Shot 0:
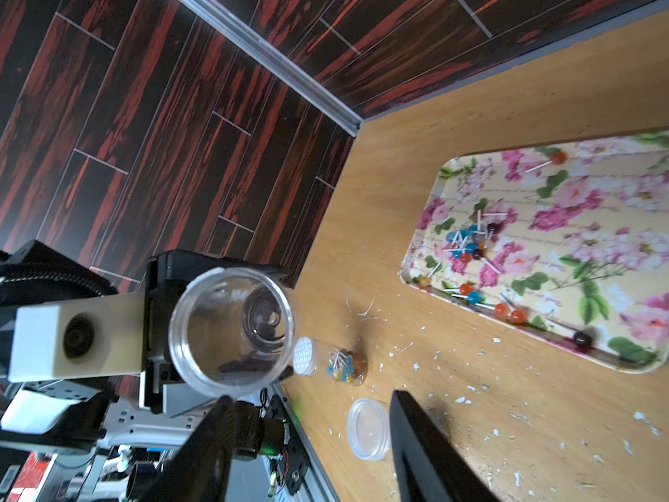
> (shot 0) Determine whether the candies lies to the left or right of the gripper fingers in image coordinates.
Right
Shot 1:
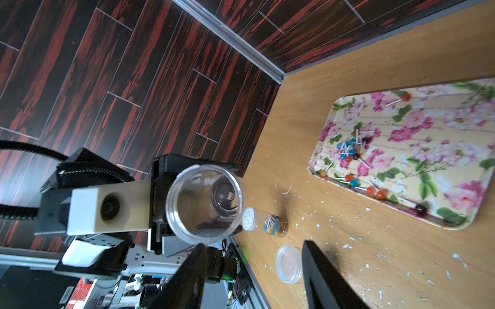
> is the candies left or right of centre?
Right
